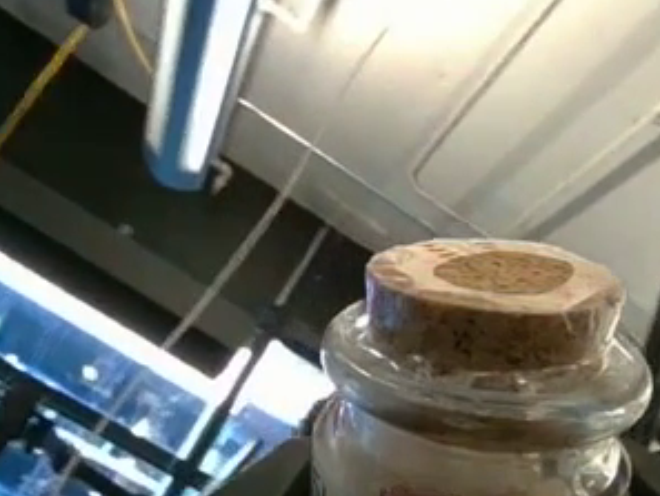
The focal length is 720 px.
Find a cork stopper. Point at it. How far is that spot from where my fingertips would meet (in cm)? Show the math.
Where the fingertips would meet: pixel (453, 471), depth ≈ 11.0 cm
Cork stopper: pixel (481, 305), depth ≈ 7.6 cm
Ahead = object depth − fingertip depth = 7.6 − 11.0 = -3.4 cm
Right of the fingertips ≈ 0.0 cm
Down from the fingertips ≈ -2.3 cm
Distance = √(ahead² + right² + down²) = √((-3.4)² + 0.0² + (-2.3)²) = 4.1 cm
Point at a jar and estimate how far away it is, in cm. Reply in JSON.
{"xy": [472, 472], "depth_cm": 7.8}
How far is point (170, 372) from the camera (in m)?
3.182
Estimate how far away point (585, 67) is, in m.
2.207
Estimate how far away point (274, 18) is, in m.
2.568
